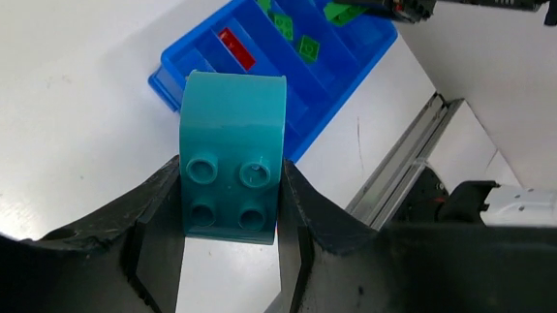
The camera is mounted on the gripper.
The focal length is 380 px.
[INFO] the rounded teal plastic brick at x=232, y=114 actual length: 5.9 cm.
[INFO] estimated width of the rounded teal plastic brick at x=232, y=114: 3.3 cm.
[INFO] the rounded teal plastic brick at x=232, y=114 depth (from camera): 12.2 cm.
